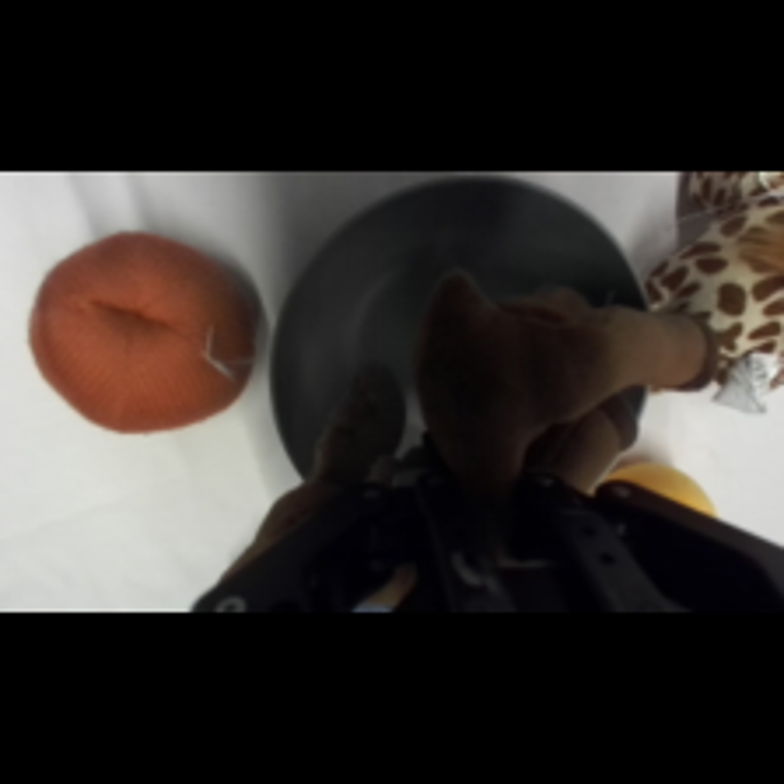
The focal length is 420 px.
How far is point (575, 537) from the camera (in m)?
0.087
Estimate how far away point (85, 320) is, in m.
0.163
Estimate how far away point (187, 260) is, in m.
0.178
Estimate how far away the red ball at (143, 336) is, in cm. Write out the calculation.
True size ≈ 8.2 cm
Edge pixels: (113, 427), (174, 244)
Size in pixels = √((174 − 113)² + (427 − 244)²) = 193 px
Depth = focal length × true size / size in pixels = 420 × 8.2 / 193 = 17.8 cm
